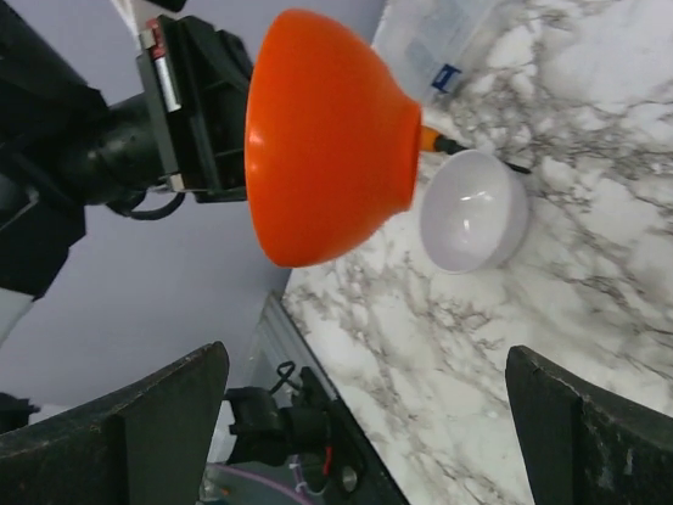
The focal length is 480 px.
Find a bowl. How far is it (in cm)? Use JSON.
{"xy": [325, 136], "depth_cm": 17.3}
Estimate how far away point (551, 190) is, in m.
0.410
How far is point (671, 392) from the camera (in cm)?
32.0
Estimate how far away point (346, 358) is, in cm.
64.2
